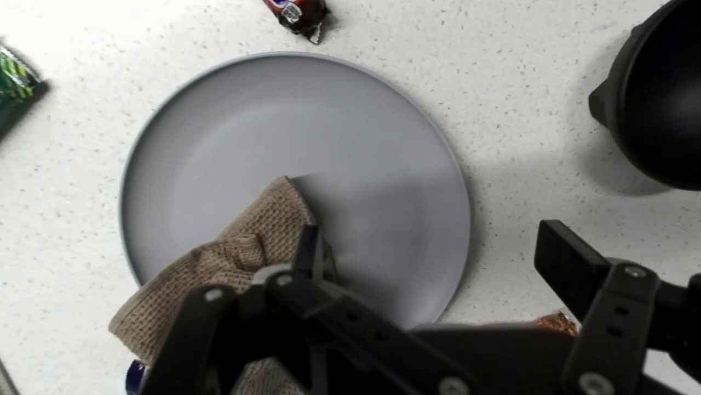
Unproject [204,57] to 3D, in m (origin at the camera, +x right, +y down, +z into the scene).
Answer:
(-0.107, -0.096, 0.285)

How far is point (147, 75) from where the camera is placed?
28.8 cm

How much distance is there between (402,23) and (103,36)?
0.21 m

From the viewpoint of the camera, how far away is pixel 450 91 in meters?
0.29

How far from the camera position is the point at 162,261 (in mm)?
320

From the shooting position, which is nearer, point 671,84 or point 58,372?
point 671,84

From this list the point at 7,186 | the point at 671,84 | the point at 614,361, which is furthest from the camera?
the point at 7,186

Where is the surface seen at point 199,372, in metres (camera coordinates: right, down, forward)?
(-0.031, 0.036, 0.079)

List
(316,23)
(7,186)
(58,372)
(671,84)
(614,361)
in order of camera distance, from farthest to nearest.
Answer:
(58,372), (7,186), (671,84), (316,23), (614,361)

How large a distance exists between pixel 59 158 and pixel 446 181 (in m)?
0.29

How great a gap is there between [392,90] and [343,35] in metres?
0.05

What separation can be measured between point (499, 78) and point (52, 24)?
316 millimetres

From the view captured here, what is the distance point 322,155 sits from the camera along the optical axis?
0.30 meters

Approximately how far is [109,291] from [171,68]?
0.19m

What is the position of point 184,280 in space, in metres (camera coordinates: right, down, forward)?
(-0.129, 0.066, 0.303)

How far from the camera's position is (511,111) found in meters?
0.29

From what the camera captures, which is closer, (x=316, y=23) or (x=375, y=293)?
(x=316, y=23)

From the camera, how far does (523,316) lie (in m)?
0.34

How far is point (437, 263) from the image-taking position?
1.045 ft

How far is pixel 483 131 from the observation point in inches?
11.79

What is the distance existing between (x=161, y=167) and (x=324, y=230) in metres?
0.13

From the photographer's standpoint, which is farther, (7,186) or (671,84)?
(7,186)

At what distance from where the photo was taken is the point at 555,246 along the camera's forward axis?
0.14m
